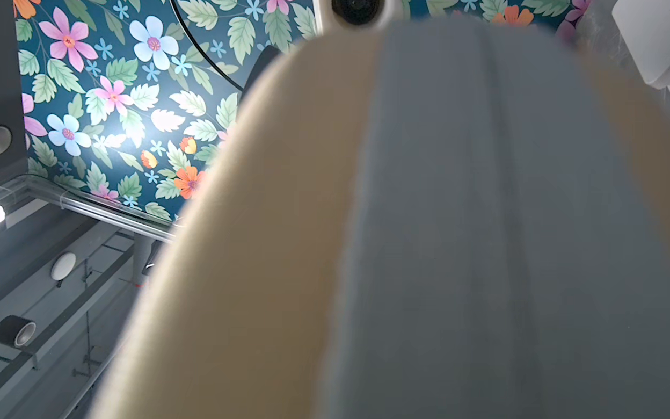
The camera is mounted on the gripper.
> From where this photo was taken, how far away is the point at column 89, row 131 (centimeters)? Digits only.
85.8
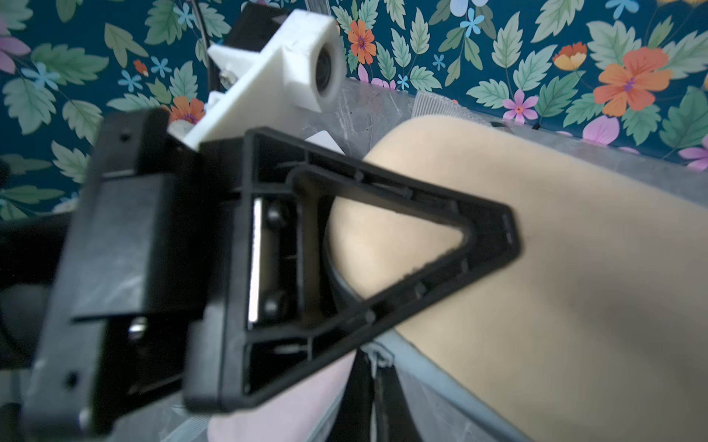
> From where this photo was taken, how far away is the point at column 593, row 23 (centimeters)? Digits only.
31.3
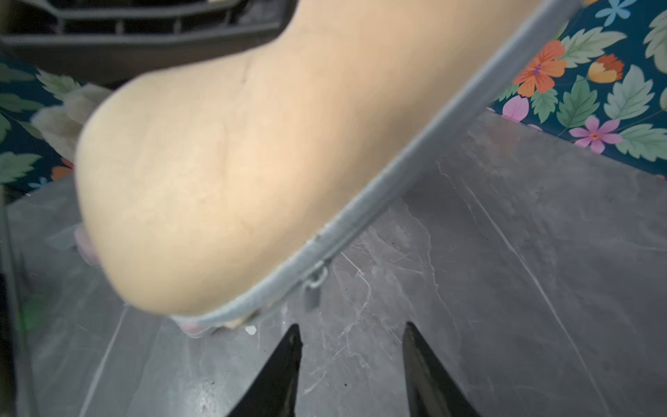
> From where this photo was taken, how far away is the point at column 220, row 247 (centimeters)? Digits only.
6.1
